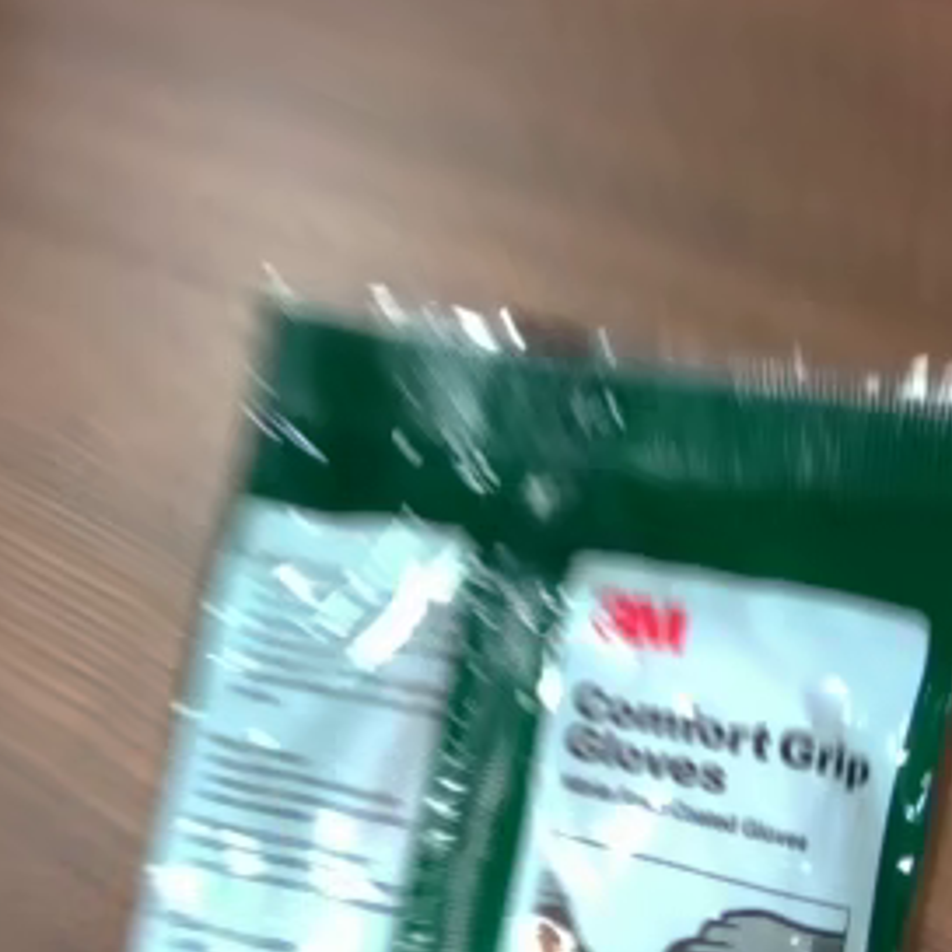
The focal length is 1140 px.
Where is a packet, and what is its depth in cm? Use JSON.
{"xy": [579, 663], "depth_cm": 19.6}
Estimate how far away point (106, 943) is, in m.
0.229
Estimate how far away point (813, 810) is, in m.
0.181
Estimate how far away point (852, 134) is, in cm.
21.5
